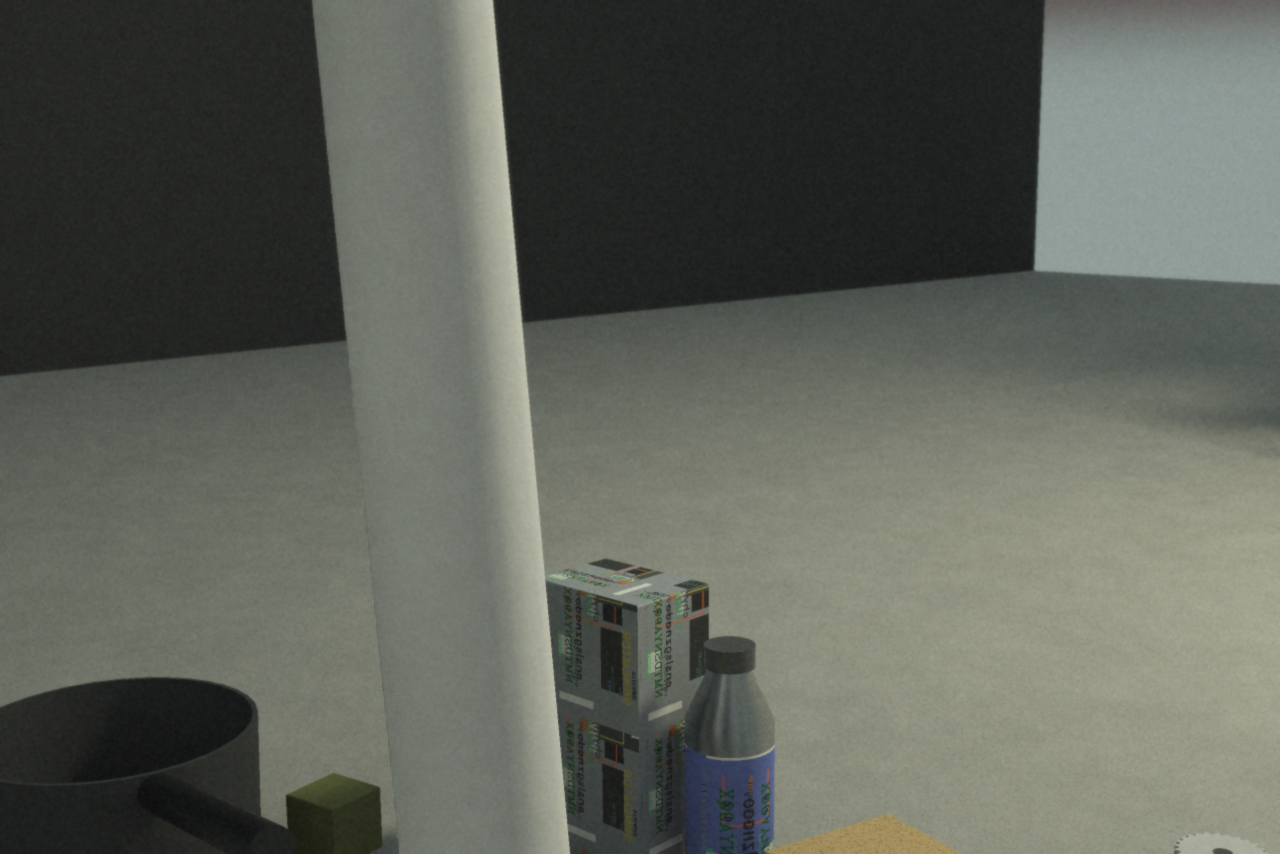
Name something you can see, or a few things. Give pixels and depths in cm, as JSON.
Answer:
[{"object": "box", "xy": [625, 701], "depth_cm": 86.8}]

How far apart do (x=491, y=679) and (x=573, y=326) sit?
3.375 m

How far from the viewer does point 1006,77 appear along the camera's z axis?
17.203ft

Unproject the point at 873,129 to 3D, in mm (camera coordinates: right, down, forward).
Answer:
(747, -952, 4781)

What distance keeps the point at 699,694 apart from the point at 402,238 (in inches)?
19.10

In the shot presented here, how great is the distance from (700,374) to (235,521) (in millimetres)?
1334

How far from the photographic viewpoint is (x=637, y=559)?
1.596 metres

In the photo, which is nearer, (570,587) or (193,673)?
(570,587)

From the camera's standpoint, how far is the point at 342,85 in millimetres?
439

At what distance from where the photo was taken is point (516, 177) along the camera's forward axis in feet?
12.562

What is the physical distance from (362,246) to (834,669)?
0.881 metres

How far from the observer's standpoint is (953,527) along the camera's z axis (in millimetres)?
1722

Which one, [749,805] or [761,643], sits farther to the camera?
[761,643]

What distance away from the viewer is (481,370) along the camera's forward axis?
1.466 ft

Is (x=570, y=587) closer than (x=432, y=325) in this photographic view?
No

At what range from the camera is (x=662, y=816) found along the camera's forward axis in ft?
2.914

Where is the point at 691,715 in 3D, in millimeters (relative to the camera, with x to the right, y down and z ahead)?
(30, 166, 862)

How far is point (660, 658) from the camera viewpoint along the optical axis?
87.0cm
